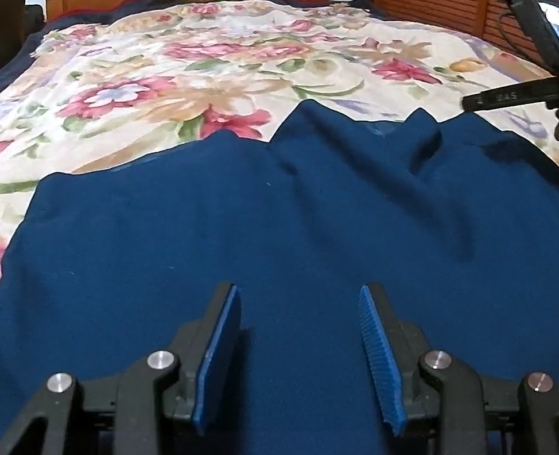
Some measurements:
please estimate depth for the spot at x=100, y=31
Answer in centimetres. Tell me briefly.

The spot at x=100, y=31 sits about 106.4 cm away.

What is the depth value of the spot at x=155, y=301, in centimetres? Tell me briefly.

Looks like 17.6 cm.

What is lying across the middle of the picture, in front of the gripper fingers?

It is a piece of plain dark blue cloth.

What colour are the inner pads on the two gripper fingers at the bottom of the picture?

Blue

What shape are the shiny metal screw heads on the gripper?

The screw heads are round.

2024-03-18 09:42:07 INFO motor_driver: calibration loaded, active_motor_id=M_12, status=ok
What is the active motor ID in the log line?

The active motor ID is M_12.

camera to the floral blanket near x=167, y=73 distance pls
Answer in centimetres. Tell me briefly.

Close to 59.8 cm.

